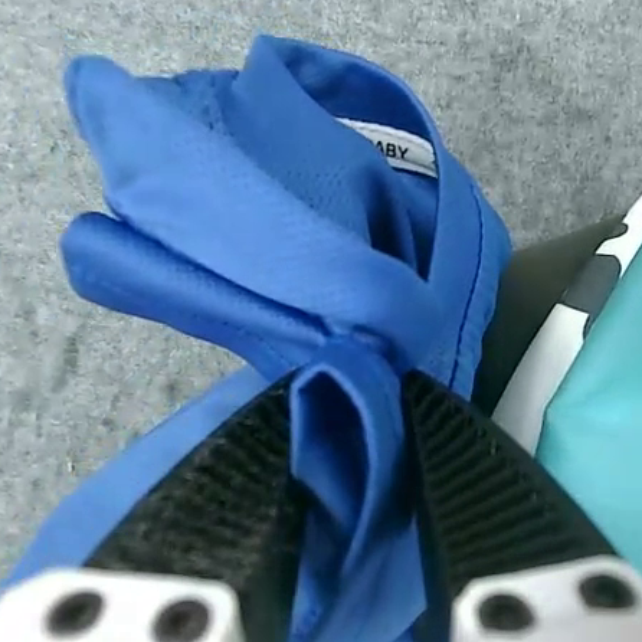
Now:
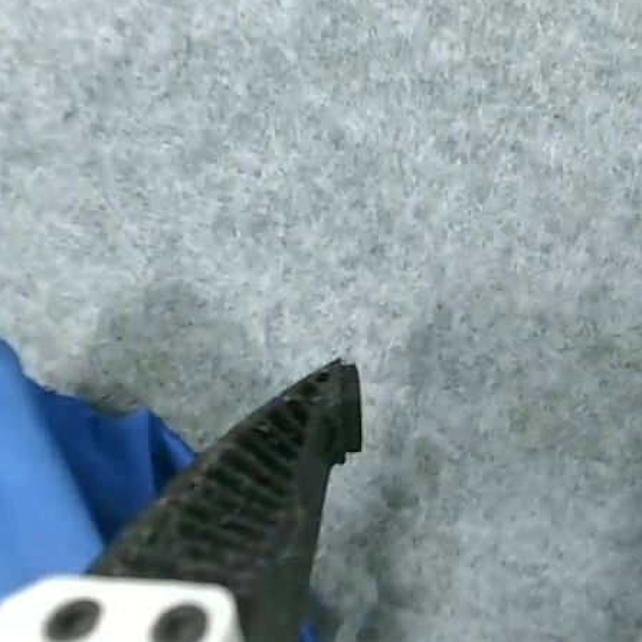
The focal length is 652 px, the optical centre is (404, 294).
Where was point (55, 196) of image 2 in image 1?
[53, 201]
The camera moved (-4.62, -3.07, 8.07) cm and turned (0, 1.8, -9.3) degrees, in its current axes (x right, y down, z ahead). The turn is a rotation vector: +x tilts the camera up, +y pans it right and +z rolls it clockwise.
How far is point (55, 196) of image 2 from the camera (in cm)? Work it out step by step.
In image 1: (53, 201)
Lens distortion: small
With the camera's turn undone = (53, 201) rotated by (0, -1.8, 9.3) degrees = (46, 141)
Shift in y = 141 - 196 = -55 px
Pixels from centre = 141 - 294 = -153 px
Depth = (focal length × move down - pixels from centre × move ahead) / shift = (652 × (-3.07) - (-153) × 8.07) / (-55) = (-2001.64 - (-1234.71)) / (-55) = -766.93 / (-55) = 13.9 cm
